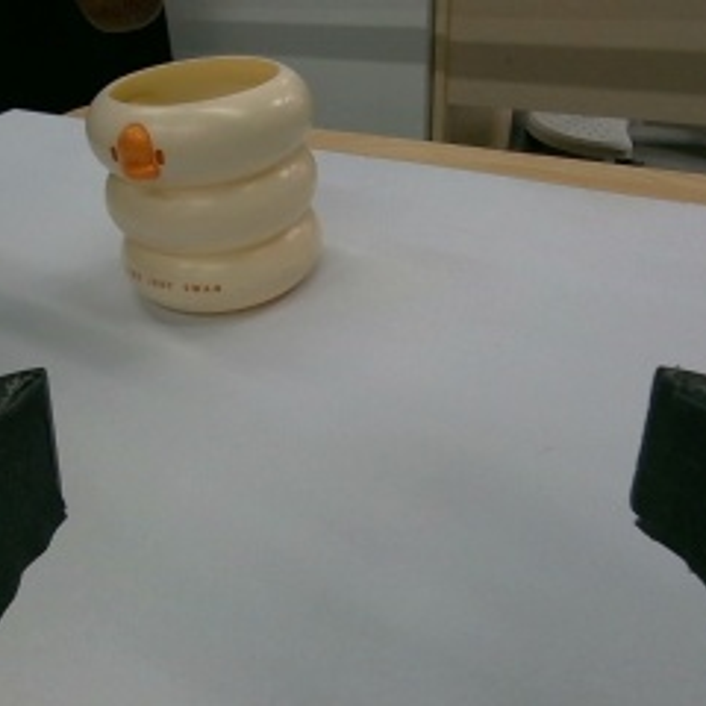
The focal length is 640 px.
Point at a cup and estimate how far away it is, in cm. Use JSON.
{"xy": [204, 183], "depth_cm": 26.8}
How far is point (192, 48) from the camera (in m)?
1.73
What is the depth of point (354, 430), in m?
0.24
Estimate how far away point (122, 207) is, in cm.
29.0
